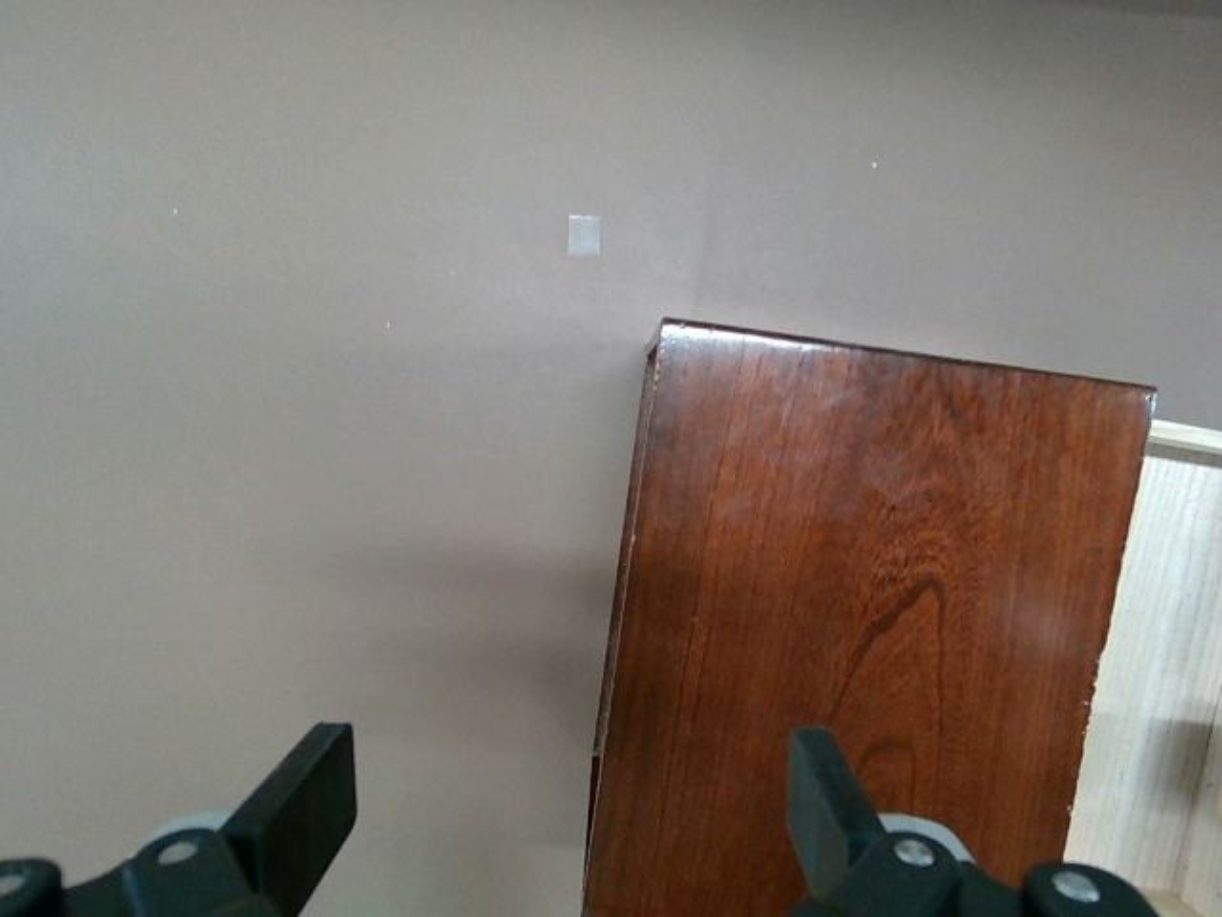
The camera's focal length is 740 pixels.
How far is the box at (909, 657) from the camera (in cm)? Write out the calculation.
True size ≈ 25.7 cm
Edge pixels: (614, 615), (1092, 683)
Size in pixels = √((1092 - 614)² + (683 - 615)²) = 483 px
Depth = focal length · true size / size in pixels = 740 · 25.7 / 483 = 39.4 cm
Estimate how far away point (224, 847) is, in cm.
11.1
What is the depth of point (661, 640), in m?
0.386
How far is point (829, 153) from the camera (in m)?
0.567
